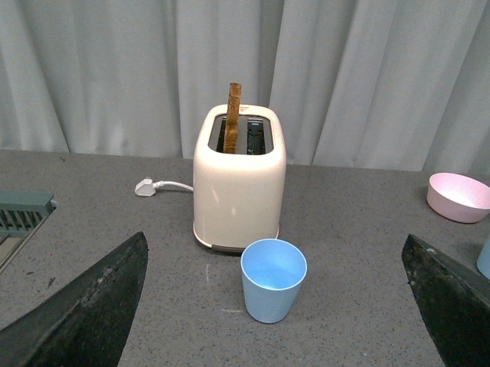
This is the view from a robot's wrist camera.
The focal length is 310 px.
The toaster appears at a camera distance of 0.400 m.
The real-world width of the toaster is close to 0.123 m.
